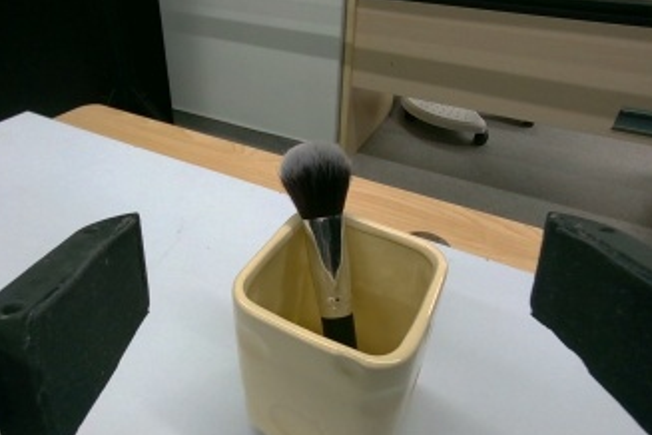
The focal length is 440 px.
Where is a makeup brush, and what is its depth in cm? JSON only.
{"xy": [316, 162], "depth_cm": 20.3}
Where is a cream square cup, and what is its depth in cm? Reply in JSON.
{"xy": [327, 392], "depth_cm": 17.2}
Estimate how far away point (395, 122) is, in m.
2.000
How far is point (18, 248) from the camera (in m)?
0.364
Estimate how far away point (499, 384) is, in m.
0.266
